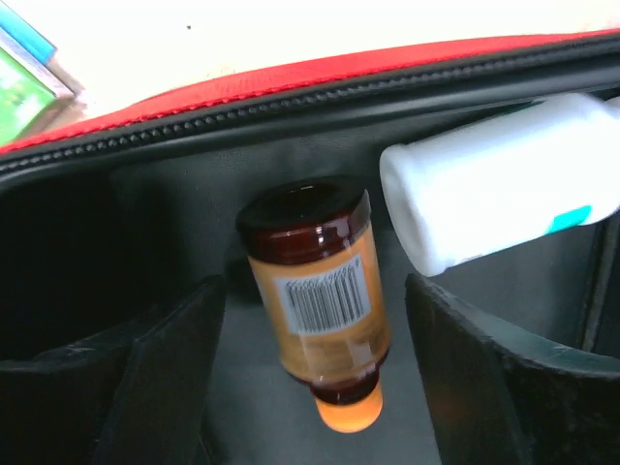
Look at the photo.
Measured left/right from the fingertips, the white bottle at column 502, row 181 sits 55 mm to the right.
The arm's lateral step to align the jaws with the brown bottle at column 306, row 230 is 2 mm to the left.
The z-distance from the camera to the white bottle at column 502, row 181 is 111 mm.
